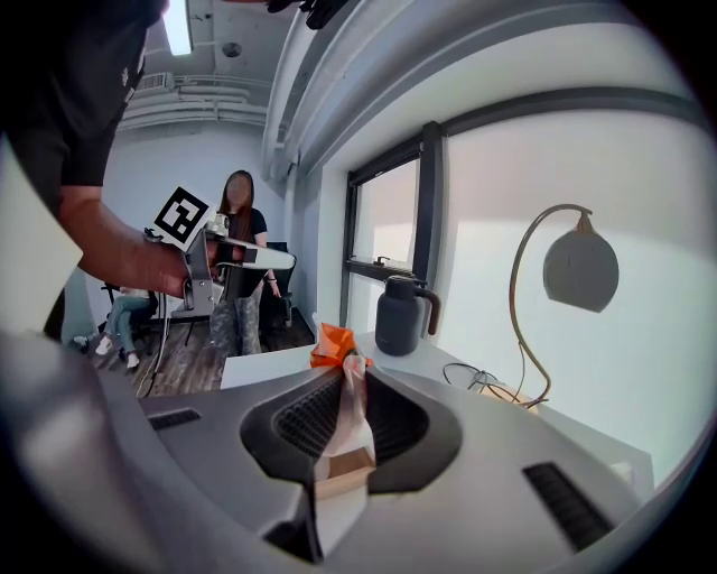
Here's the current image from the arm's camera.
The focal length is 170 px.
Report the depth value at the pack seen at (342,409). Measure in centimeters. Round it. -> Estimated at 10 centimeters.
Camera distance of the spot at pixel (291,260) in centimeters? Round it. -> The camera is 24 centimeters from the spot at pixel (291,260).
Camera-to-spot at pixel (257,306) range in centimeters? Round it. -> About 111 centimeters.
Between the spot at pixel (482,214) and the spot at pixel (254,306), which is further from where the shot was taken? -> The more distant is the spot at pixel (254,306).
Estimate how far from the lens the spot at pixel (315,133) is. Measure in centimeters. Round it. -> That's 110 centimeters.
